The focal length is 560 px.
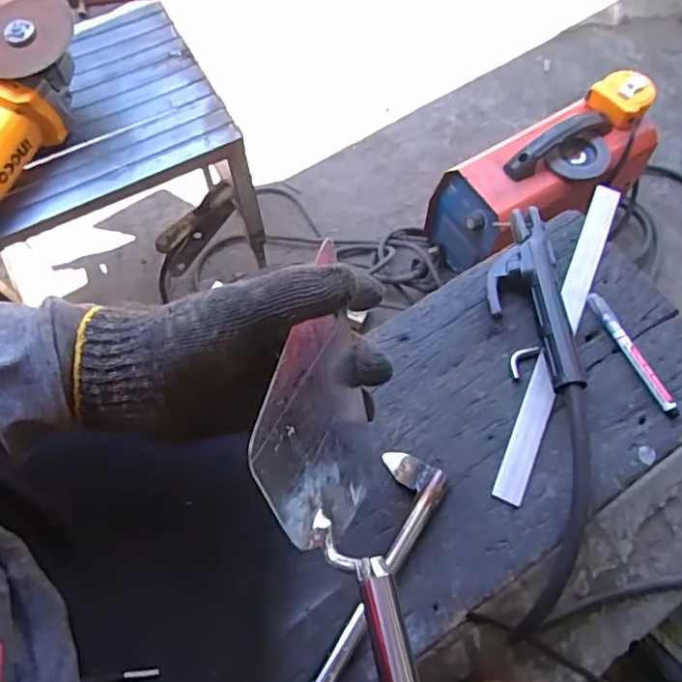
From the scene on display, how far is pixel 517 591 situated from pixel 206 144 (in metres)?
0.678

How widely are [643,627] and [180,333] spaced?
0.739 metres

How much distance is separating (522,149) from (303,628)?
696 millimetres

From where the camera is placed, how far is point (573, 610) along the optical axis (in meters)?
0.716

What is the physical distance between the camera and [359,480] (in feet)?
1.148

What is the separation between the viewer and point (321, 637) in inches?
17.50

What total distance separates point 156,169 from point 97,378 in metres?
0.386

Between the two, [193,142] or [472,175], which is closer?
[193,142]

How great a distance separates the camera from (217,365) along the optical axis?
11.77 inches

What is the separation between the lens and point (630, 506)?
2.551 feet

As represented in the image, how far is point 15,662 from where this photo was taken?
0.311 meters

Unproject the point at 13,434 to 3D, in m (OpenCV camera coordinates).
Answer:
(-0.170, 0.048, 0.291)

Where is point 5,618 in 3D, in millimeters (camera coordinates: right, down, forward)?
(-185, 153, 309)

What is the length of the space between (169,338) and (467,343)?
33.1cm

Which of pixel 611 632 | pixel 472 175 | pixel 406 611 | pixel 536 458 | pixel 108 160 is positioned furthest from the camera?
pixel 472 175

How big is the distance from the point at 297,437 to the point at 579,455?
0.280 metres

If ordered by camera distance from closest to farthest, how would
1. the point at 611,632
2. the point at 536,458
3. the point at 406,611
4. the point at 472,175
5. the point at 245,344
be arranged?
the point at 245,344, the point at 406,611, the point at 536,458, the point at 611,632, the point at 472,175

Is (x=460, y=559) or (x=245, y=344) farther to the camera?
(x=460, y=559)

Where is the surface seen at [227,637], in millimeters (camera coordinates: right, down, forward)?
(-75, 196, 371)

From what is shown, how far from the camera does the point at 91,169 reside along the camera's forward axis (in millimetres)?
610

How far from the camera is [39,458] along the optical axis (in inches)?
15.08

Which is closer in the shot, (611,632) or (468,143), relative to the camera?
(611,632)

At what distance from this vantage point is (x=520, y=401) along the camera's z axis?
20.36 inches
